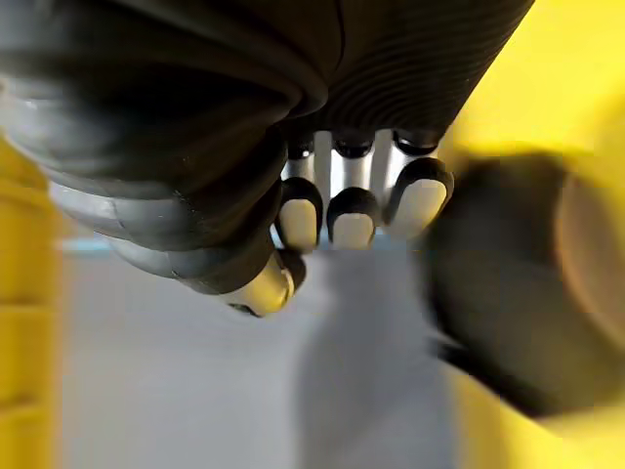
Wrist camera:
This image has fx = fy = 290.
Operator: Estimate the real-world distance between the surface at column 578, row 448 and the surface at column 491, row 273. I need it in cm. Number only.
Robot: 7.9
Operator: What distance separates the surface at column 420, row 99 from the camera? I need it in cm. Number only.
Robot: 7.4
Operator: What's the range from the camera to the surface at column 596, row 137? I need it in cm. Number only.
Robot: 10.2
